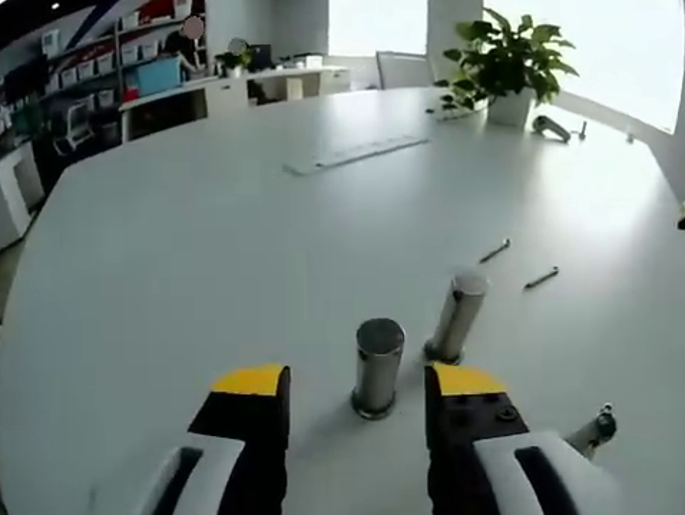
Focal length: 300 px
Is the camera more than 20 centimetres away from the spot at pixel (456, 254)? Yes
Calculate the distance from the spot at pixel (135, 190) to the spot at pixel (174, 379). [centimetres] 36.4
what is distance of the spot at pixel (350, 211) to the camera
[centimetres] 32.5
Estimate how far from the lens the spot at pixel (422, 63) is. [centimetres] 155.9
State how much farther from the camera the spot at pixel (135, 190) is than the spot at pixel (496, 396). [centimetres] 30.9
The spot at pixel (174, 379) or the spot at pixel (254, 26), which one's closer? spot at pixel (174, 379)
